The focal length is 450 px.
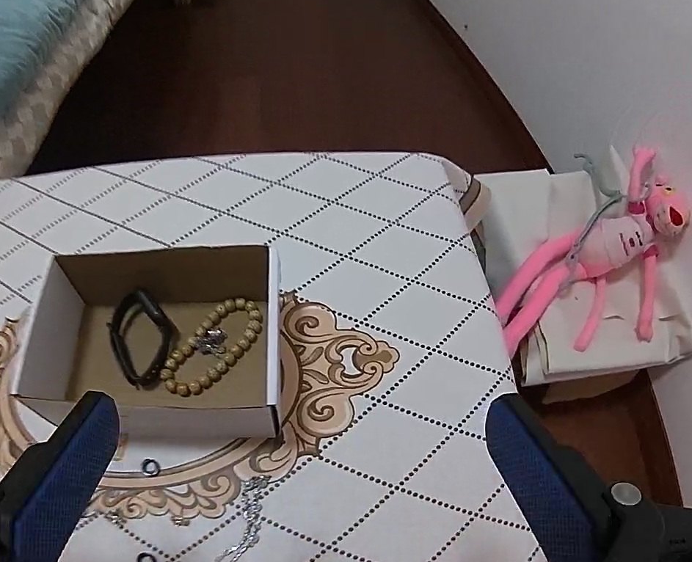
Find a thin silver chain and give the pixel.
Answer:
[239,536]

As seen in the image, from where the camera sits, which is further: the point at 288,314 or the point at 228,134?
the point at 228,134

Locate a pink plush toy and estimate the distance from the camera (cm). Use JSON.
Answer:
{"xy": [614, 246], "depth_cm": 67.2}

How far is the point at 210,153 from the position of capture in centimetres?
110.1

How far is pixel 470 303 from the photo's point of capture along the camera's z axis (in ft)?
1.24

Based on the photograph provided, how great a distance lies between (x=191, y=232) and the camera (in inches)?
15.74

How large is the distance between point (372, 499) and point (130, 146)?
1.14 meters

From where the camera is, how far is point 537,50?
993 millimetres

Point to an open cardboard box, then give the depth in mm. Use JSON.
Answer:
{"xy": [45, 328], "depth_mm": 273}

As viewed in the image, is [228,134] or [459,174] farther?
[228,134]

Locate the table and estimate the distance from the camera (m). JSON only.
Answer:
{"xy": [377, 238], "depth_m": 0.411}

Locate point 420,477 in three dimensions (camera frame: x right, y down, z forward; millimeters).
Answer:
(54, 137, 294)

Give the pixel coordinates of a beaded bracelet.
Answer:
(217, 351)

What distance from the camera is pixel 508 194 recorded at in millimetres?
793

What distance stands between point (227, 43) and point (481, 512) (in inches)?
64.88

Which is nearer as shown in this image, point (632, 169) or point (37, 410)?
point (37, 410)

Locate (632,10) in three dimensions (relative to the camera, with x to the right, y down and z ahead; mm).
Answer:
(563, -501, 620)

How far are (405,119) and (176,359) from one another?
3.627 ft

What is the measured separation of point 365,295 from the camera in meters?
0.38

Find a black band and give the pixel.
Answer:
[144, 345]

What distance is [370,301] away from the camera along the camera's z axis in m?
0.37

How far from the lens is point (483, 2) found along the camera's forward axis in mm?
1212

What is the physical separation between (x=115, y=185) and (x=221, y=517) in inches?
13.67
